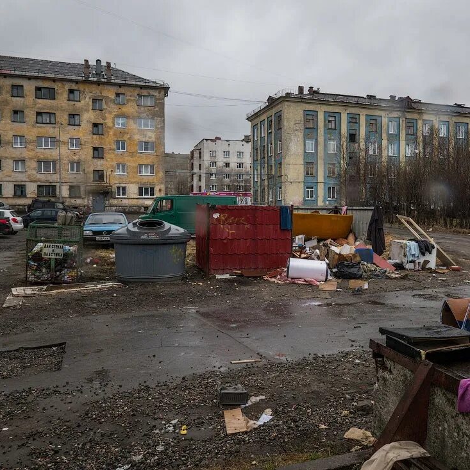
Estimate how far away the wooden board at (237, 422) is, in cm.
383.8
